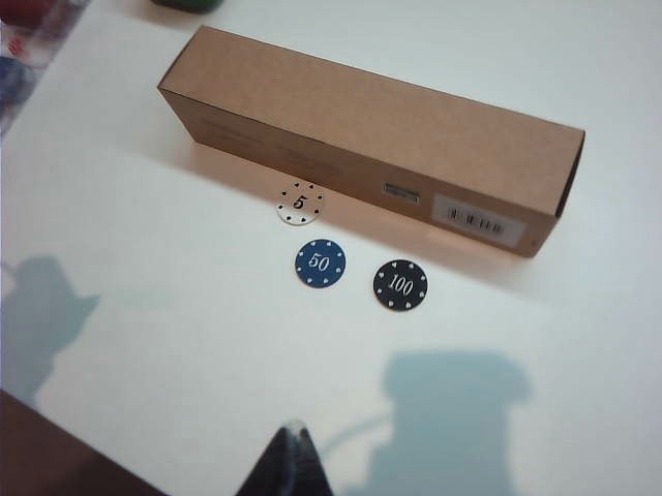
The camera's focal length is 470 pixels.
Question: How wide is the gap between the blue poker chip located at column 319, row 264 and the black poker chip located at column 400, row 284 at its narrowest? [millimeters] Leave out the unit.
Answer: 24

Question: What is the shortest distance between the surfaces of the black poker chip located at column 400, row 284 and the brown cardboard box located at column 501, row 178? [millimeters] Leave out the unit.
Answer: 30

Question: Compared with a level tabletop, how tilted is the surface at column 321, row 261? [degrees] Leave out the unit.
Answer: 0

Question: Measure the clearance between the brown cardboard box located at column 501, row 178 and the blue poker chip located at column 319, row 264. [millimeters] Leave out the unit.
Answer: 37

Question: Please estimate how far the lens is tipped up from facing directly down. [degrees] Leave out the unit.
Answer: 22

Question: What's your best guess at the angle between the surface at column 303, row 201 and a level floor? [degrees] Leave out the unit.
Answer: 1

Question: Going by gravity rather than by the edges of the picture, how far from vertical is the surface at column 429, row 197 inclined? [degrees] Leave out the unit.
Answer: 3

